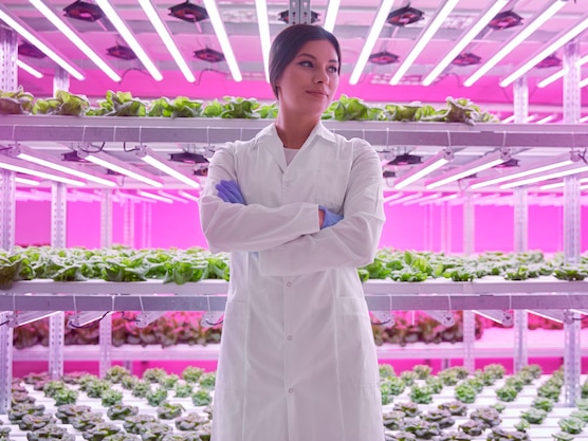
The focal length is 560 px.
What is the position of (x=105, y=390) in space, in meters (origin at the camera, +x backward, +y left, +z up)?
(-3.73, 1.26, -1.14)

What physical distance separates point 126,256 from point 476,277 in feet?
7.27

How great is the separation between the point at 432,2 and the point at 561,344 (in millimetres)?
3389

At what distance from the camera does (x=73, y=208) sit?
7126 mm

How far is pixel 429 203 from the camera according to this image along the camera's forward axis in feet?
21.3

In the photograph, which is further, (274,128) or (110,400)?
(110,400)

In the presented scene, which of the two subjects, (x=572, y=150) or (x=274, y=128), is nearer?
(x=274, y=128)

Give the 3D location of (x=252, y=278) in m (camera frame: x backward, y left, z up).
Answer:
(-1.99, 0.15, -0.21)

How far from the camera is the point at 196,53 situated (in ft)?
13.2

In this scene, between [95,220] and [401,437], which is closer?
[401,437]

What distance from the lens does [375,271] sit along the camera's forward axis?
3.04m

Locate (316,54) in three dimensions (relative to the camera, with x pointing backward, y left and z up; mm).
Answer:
(-2017, -83, 603)

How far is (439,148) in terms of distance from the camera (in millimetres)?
3086

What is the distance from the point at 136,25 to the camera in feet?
14.1

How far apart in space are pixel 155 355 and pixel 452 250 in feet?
14.6

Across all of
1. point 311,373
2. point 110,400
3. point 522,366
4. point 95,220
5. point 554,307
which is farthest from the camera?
point 95,220

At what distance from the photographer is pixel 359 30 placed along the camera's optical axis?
396cm

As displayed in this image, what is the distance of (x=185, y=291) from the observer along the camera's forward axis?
9.24 feet

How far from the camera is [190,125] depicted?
9.08 feet

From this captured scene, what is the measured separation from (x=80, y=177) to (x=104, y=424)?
153cm

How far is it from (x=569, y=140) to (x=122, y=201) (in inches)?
172

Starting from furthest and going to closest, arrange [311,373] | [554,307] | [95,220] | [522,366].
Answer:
1. [95,220]
2. [522,366]
3. [554,307]
4. [311,373]

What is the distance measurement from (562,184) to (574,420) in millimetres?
1803
